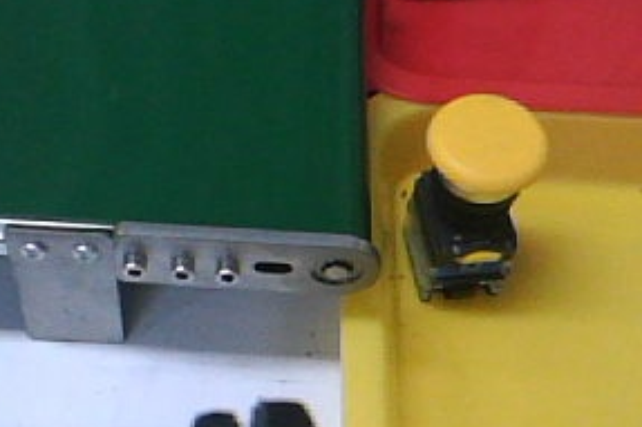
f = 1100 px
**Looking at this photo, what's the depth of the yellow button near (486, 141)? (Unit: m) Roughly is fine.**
0.34m.

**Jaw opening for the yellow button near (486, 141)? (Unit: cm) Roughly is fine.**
4cm.

